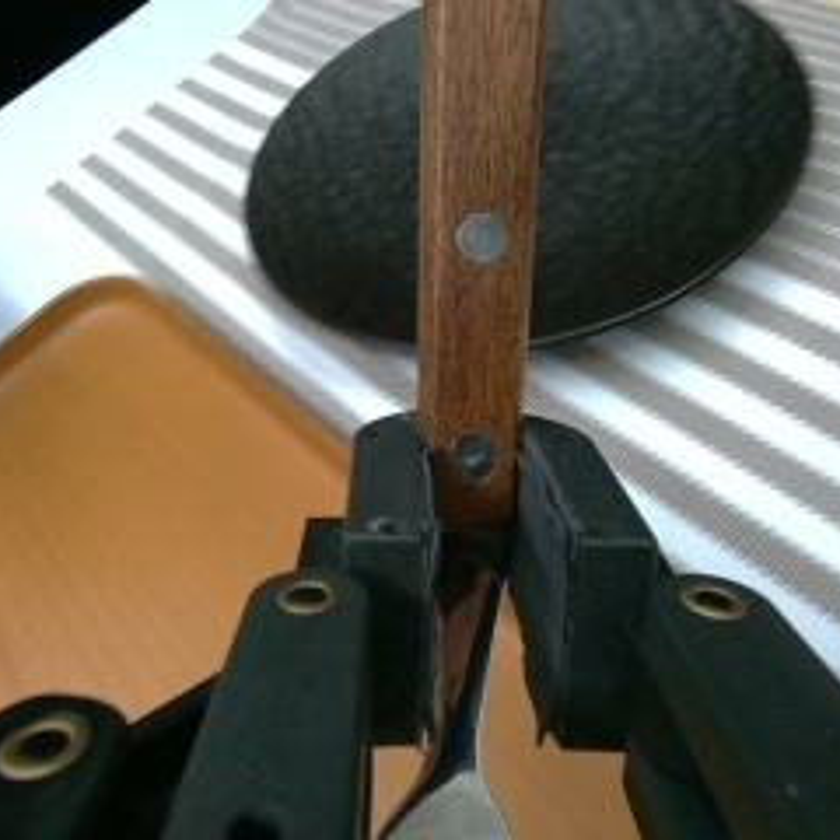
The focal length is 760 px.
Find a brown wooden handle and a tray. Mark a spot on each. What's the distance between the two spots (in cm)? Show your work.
Brown wooden handle: pixel (456, 285), depth ~ 8.0 cm
Tray: pixel (33, 554), depth ~ 26.4 cm
Offset across the image ~ 14.5 cm
Depth offset = 26.4 - 8.0 = 18.4 cm
Distance = sqrt(offset across the image**2 + depth offset**2) = sqrt(14.5**2 + 18.4**2) = 23.4 cm
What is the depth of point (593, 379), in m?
0.245
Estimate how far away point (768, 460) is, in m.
0.215
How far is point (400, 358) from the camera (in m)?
0.270
